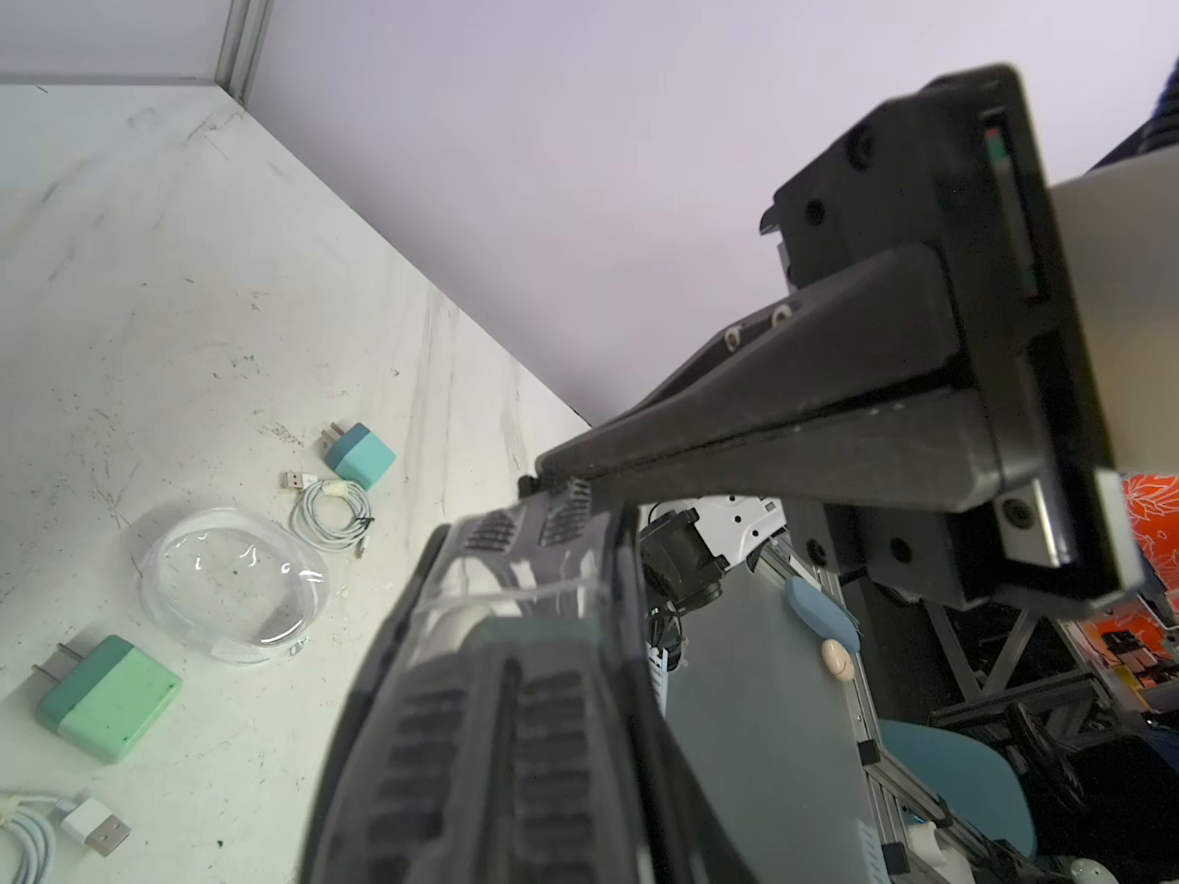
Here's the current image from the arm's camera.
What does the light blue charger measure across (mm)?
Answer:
~48mm
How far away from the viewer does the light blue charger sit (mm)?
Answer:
~427mm
